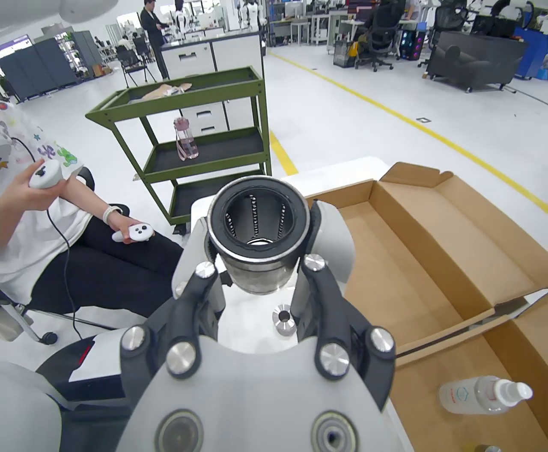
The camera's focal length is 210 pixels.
which one closer to camera, the green cart at (205, 141) or the spot at pixel (58, 263)?
the spot at pixel (58, 263)

what is distance of the small metal bushing at (284, 318) to the camera
Use cm.
approximately 31.6 centimeters

Identify whichever of the spot at pixel (378, 170) and the spot at pixel (417, 201) lies farther from the camera.
the spot at pixel (378, 170)

Say how far the spot at pixel (378, 170) is from the small metal bushing at (284, 318). Use cm.
approximately 49.6 centimeters

farther from camera: the spot at pixel (350, 214) than the spot at pixel (156, 148)? Write 1 for yes and 0 for no.
0

How far does the spot at pixel (338, 49) lie from the point of view of this shot? Use cm.
approximately 364.6 centimeters

please estimate depth for the spot at pixel (367, 76)
Use cm.
approximately 309.3 centimeters

